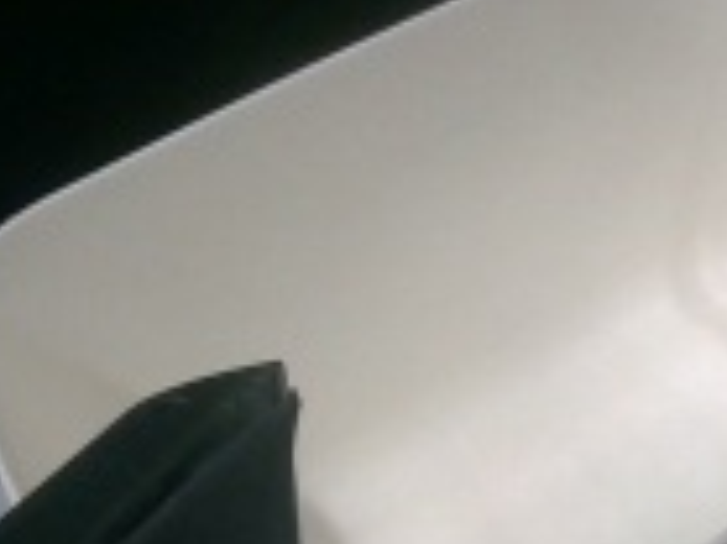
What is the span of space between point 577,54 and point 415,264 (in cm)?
8.3

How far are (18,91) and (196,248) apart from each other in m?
0.981

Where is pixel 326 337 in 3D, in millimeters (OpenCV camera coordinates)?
(-10, 21, 367)

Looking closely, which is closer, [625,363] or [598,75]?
[598,75]

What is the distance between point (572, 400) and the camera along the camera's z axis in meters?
0.402

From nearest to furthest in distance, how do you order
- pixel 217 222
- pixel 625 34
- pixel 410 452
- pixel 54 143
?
pixel 217 222, pixel 625 34, pixel 410 452, pixel 54 143

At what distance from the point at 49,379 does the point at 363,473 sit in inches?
4.72

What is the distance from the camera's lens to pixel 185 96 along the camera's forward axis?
131.8 centimetres

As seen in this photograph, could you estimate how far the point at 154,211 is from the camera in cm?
31.9

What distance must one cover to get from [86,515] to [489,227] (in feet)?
1.016

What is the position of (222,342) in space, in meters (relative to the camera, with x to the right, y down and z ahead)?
(-0.039, 0.021, 0.351)

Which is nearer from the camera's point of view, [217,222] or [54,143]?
[217,222]

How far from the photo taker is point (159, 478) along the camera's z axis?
7.8 cm

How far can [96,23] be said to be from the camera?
1.241 meters

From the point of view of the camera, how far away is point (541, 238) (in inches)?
15.35

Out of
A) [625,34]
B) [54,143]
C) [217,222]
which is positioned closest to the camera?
[217,222]

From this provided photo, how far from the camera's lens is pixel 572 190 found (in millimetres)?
385

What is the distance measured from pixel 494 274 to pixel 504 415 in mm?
53

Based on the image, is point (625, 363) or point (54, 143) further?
point (54, 143)

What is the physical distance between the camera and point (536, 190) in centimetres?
37.8

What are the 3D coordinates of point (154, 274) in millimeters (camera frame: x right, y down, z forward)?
(-54, 2, 328)

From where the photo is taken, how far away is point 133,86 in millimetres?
1290

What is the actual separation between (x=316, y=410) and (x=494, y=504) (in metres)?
0.067
